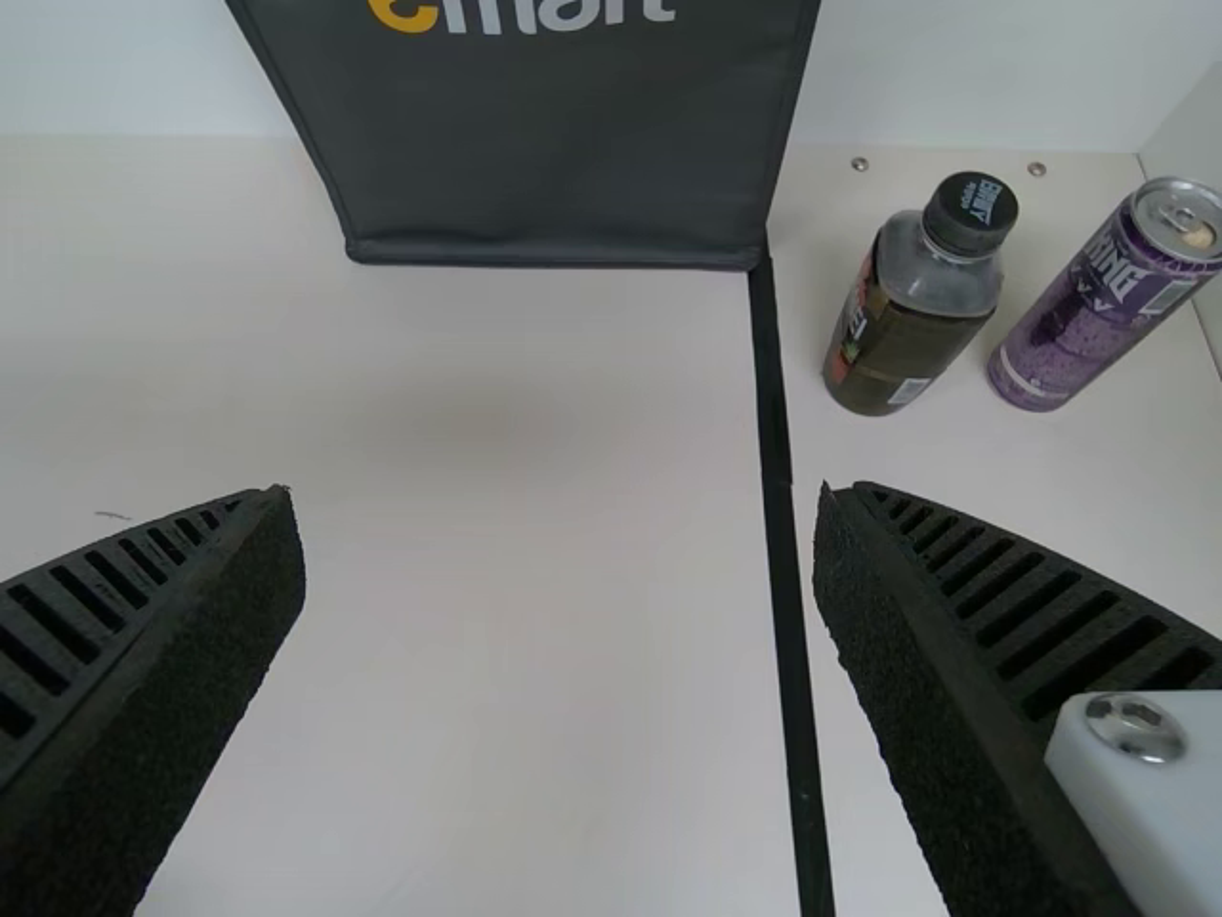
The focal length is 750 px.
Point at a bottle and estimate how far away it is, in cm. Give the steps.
Position in the image: (927, 287)
Endpoints: (863, 264), (982, 324)
Size in pixels = sqrt((982 - 863)**2 + (324 - 264)**2) = 133 px
Real size ~ 7.0 cm
Depth = focal length * real size / size in pixels = 750 * 7.0 / 133 = 39.5 cm
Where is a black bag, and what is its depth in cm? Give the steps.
Position in the image: (482, 132)
Endpoints: (300, 134), (785, 134)
Size in pixels = 785 - 300 = 485 px
Real size ~ 29.3 cm
Depth = focal length * real size / size in pixels = 750 * 29.3 / 485 = 45.3 cm
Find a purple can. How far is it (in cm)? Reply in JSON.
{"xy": [1156, 249], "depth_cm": 36.7}
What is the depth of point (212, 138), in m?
0.594
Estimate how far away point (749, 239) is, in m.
0.530
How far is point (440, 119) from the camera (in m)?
0.438
